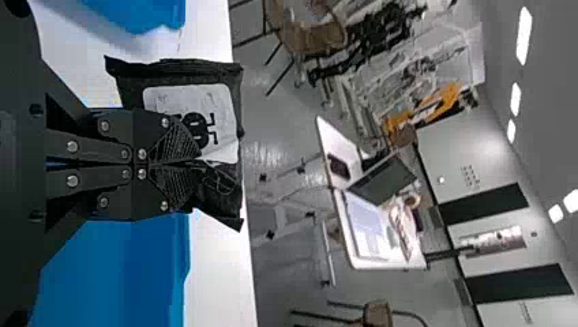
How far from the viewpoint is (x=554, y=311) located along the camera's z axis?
5891 mm

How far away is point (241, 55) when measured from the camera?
2.373m

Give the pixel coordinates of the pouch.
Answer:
(217, 72)

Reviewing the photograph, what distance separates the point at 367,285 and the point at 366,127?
267.4cm

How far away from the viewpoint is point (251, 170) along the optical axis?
1934 millimetres

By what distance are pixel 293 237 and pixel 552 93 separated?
15.279 feet

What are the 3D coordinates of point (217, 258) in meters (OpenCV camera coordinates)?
(-0.109, 0.139, 0.426)

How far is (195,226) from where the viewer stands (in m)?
0.415

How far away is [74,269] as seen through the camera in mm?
275

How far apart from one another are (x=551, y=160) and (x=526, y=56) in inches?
78.02

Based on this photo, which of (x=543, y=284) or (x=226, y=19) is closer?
(x=226, y=19)

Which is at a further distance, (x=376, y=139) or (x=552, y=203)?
(x=552, y=203)

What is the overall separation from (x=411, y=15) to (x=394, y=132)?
3.357 metres

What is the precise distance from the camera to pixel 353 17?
166.97 inches

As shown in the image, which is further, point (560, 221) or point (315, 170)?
point (560, 221)

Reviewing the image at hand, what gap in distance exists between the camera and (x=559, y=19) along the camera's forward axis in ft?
11.437

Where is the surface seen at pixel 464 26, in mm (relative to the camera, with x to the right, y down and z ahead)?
(3144, -2499, 5389)

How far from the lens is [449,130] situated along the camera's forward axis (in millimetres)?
7242
